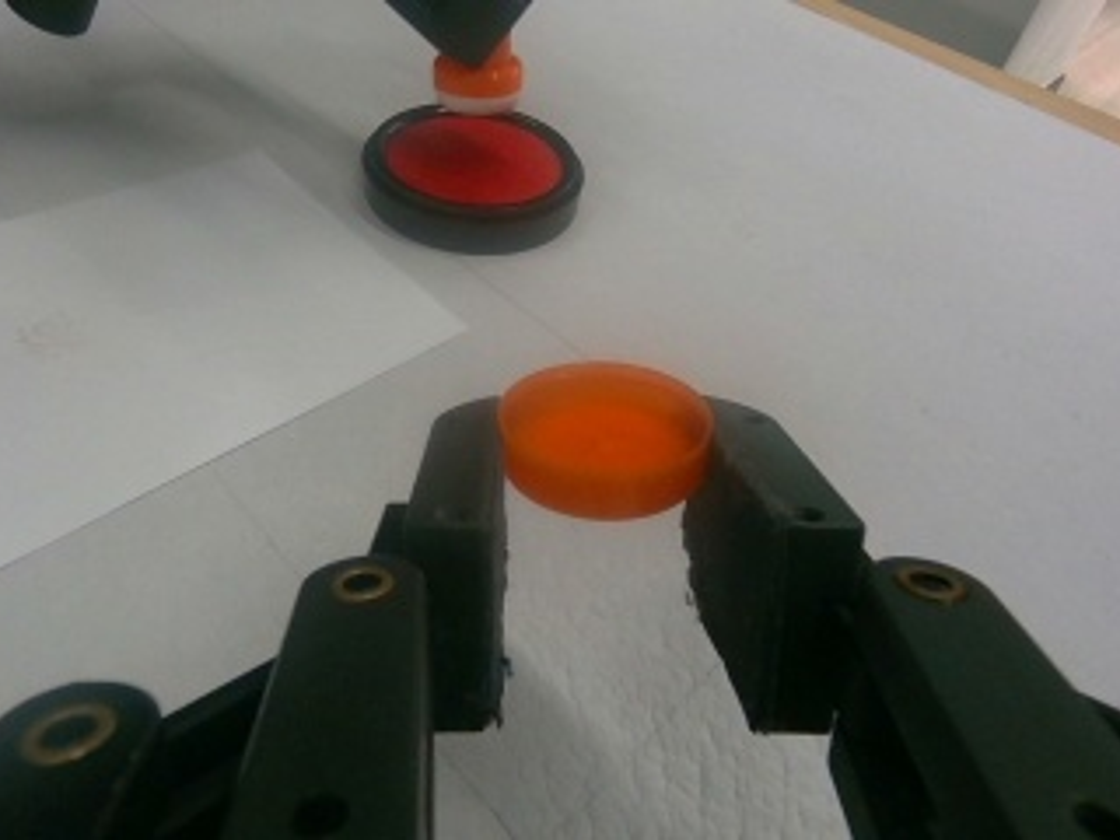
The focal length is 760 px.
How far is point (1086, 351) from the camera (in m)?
0.23
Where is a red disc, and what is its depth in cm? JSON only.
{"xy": [467, 159], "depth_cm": 23.6}
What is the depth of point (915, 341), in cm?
22.2
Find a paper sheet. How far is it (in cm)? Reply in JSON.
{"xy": [40, 358], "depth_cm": 17.6}
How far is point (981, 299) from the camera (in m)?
0.24
